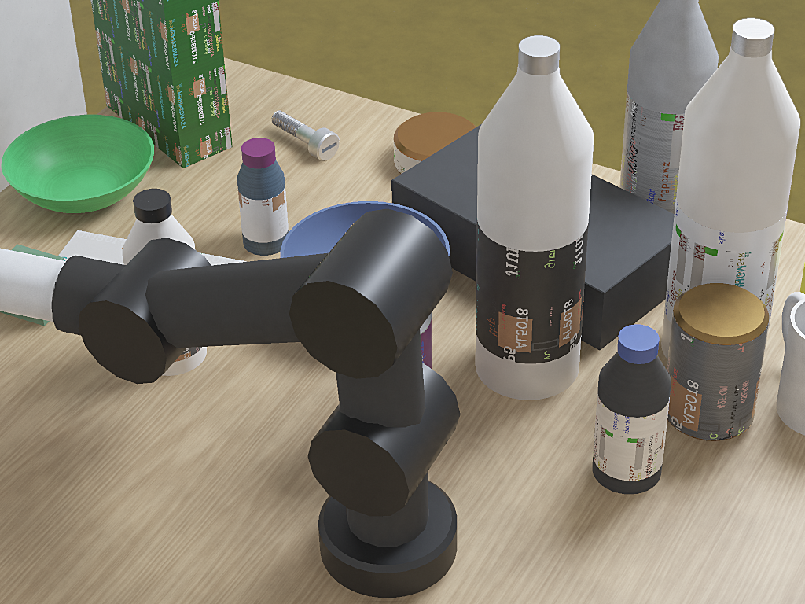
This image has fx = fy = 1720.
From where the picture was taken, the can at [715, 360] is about 132 cm away.
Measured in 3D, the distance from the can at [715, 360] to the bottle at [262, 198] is 45 cm.
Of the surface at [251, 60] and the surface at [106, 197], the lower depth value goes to the surface at [106, 197].
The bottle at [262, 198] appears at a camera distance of 154 cm.
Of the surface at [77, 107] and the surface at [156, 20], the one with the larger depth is the surface at [77, 107].
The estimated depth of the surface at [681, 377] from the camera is 135 cm.
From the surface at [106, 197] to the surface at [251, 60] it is 191 cm.
